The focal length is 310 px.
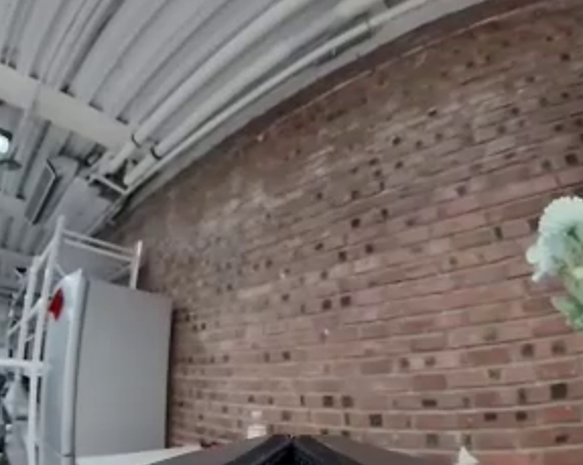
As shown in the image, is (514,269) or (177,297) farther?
(177,297)

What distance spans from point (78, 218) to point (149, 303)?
2019 millimetres

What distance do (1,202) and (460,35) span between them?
4407 millimetres

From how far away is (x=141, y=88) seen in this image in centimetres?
195.6

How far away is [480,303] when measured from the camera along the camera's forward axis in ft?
2.584

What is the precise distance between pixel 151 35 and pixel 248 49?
0.608m

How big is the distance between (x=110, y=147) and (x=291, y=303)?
196.1 cm

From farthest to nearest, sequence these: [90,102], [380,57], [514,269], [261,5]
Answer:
[90,102] → [261,5] → [380,57] → [514,269]

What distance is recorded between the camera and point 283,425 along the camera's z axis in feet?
3.323

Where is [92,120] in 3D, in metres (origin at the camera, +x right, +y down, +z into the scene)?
(-1.446, -0.871, 2.023)

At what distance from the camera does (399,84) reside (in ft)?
4.112

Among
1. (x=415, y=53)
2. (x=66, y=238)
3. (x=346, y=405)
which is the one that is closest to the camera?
(x=346, y=405)

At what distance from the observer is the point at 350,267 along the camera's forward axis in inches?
43.15

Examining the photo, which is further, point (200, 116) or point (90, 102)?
point (90, 102)

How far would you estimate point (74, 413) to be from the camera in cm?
99.7

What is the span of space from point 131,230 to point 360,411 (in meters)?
2.406

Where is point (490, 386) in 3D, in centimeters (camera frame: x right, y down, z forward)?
(54.9, 40.0, 68.3)

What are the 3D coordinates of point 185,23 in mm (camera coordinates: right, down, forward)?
(-584, -1216, 1589)

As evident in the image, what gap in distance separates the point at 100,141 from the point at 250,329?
191.3 cm

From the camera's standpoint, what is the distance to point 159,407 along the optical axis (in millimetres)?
1334

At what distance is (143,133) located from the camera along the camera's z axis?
1854 mm

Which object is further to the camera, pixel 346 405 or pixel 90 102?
pixel 90 102

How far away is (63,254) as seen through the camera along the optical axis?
1.819 m
